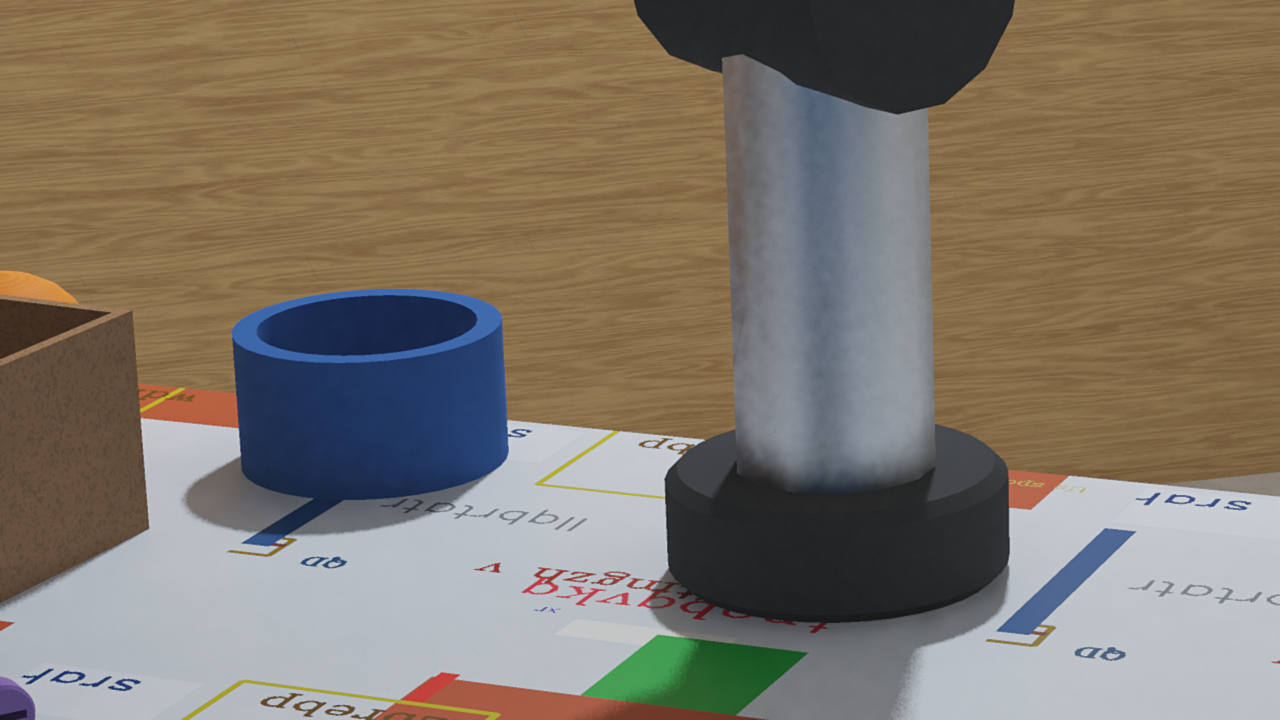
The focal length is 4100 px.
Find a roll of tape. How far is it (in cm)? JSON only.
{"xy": [371, 399], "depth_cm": 136.7}
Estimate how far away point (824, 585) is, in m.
1.24
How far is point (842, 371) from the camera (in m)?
1.24
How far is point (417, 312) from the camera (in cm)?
144.2
